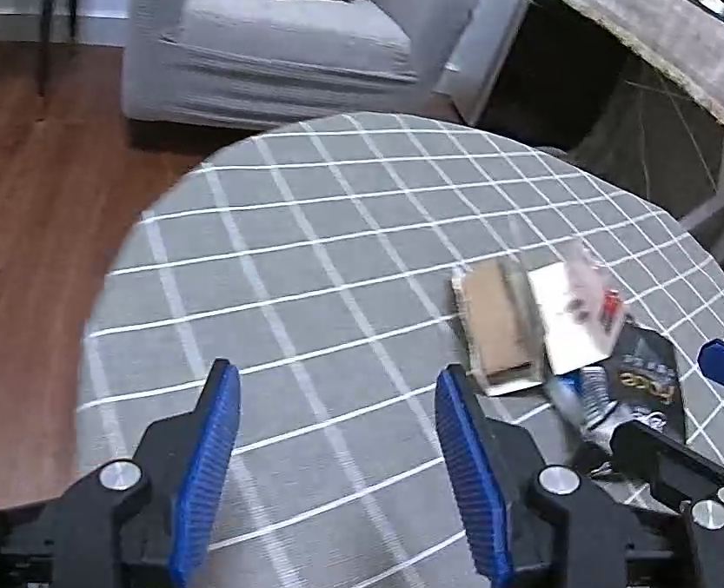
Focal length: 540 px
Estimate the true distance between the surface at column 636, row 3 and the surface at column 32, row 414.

~1462 mm

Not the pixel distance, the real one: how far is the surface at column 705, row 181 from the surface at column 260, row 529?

roughly 1539 mm

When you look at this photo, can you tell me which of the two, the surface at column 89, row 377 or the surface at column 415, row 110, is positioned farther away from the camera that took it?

Farther: the surface at column 415, row 110

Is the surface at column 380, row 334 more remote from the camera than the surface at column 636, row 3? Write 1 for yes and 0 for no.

0

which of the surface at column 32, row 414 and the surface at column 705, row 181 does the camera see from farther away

Probably the surface at column 705, row 181.

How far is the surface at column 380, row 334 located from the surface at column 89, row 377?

I'd say 132 mm.

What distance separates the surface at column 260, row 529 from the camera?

173 mm or so.

